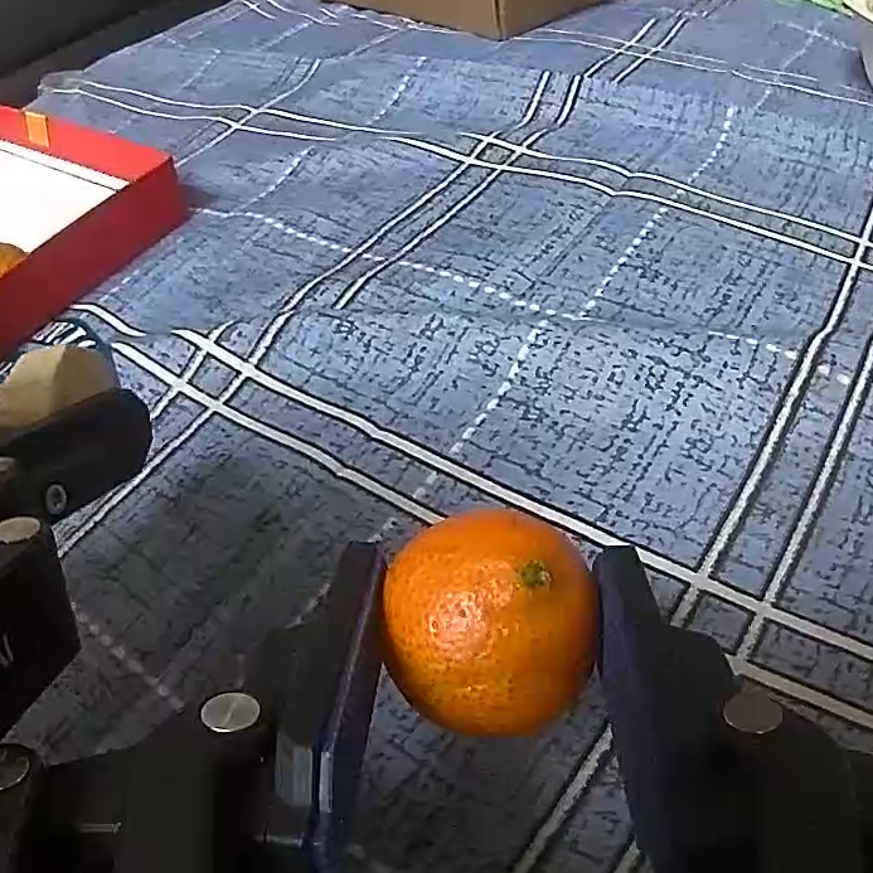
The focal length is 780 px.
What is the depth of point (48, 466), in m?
0.12
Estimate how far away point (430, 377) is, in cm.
21.3
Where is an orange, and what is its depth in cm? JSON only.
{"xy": [491, 617], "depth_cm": 9.7}
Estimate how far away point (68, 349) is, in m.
0.14
